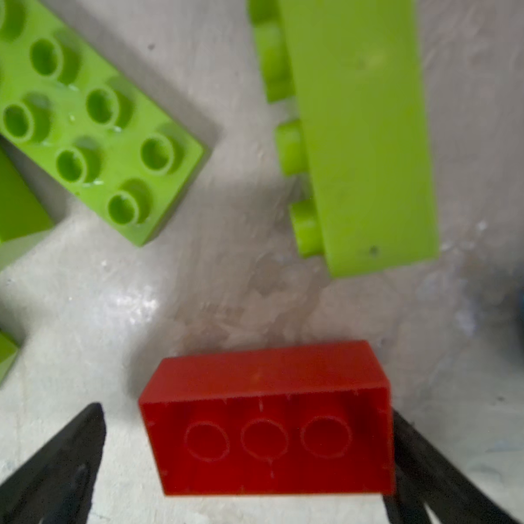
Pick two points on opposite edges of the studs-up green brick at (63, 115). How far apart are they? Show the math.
True size: about 3.2 cm
Edge pixels: (29, 156), (108, 63)
Size in pixels = sqrt((108 - 29)^2 + (156 - 63)^2) = 122 px
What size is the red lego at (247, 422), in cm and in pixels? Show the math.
True size: about 6.6 cm
Edge pixels: (145, 426), (392, 417)
Size in pixels = sqrt((392 - 145)^2 + (426 - 417)^2) = 247 px
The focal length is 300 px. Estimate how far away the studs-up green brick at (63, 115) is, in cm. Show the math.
Depth = focal length * true size / size in pixels = 300 * 3.2 / 122 = 7.9 cm
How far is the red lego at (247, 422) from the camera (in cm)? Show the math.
Depth = focal length * true size / size in pixels = 300 * 6.6 / 247 = 8.0 cm
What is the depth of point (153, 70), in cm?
8.1
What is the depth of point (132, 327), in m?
0.101
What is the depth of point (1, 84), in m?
0.077
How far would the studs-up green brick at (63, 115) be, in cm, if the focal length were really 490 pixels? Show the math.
Depth = focal length * true size / size in pixels = 490 * 3.2 / 122 = 12.9 cm
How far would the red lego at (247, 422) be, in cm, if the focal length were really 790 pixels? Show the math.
Depth = focal length * true size / size in pixels = 790 * 6.6 / 247 = 21.1 cm
